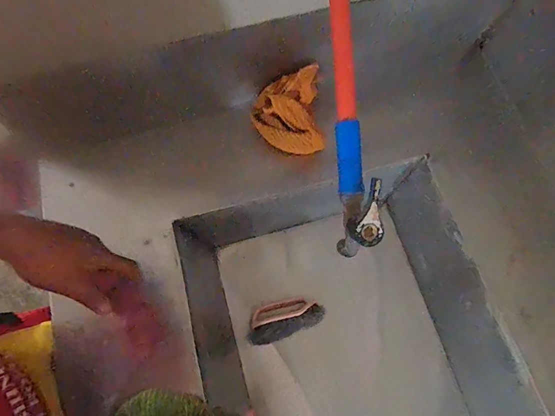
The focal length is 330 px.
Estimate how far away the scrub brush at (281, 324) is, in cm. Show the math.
Edge pixels: (247, 335), (325, 309)
Actual span parallel to the image plane ≈ 16.2 cm
Span in pixels = √((325 - 247)² + (335 - 309)²) = 82 px
Depth = focal length × actual span / span in pixels = 330 × 16.2 / 82 = 65.2 cm
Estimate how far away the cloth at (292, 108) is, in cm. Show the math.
Edge pixels: (308, 64), (308, 154)
Actual span parallel to the image plane ≈ 16.0 cm
Span in pixels = 154 - 64 = 90 px
Depth = focal length × actual span / span in pixels = 330 × 16.0 / 90 = 58.7 cm
